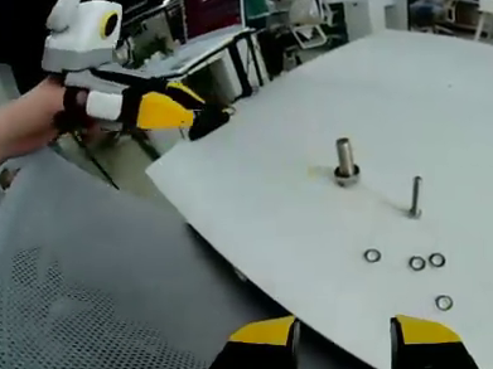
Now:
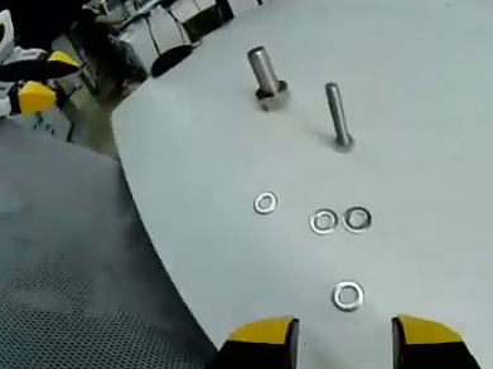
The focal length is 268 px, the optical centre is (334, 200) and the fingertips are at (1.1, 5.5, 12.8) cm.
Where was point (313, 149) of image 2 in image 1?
[391, 217]
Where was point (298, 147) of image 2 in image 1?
[379, 217]
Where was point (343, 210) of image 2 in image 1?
[427, 256]
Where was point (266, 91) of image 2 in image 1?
[343, 172]
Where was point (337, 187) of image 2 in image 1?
[418, 242]
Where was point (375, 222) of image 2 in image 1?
[447, 261]
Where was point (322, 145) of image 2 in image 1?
[397, 214]
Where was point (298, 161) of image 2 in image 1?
[384, 226]
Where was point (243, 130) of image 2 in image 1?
[327, 202]
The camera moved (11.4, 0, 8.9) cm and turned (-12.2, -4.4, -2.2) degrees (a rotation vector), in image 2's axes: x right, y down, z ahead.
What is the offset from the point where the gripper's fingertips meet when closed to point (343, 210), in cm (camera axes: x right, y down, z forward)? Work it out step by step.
Same point in image 1: (427, 256)
Lens distortion: too large to triangulate
Depth ≈ 18.4 cm
Right of the camera = (x - centre x) * depth / focal length = (343 - 334) * 18.4 / 268 = 0.6 cm
Down from the camera = (y - centre y) * depth / focal length = (210 - 200) * 18.4 / 268 = 0.7 cm
Offset = (right, down, depth) - fingertips = (0.6, 0.7, 18.4) - (1.1, 5.5, 12.8) = (-0.5, -4.8, 5.6) cm
Is that point where the fingertips would close? no
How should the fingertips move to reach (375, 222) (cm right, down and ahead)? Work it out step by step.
Same point in image 1: (447, 261)
Lens distortion: too large to triangulate
Depth ≈ 17.5 cm
Right of the camera = (x - centre x) * depth / focal length = (375 - 334) * 17.5 / 268 = 2.7 cm
Down from the camera = (y - centre y) * depth / focal length = (222 - 200) * 17.5 / 268 = 1.4 cm
Offset = (right, down, depth) - fingertips = (2.7, 1.4, 17.5) - (1.1, 5.5, 12.8) = (1.6, -4.1, 4.7) cm
Is that point where the fingertips would close? no
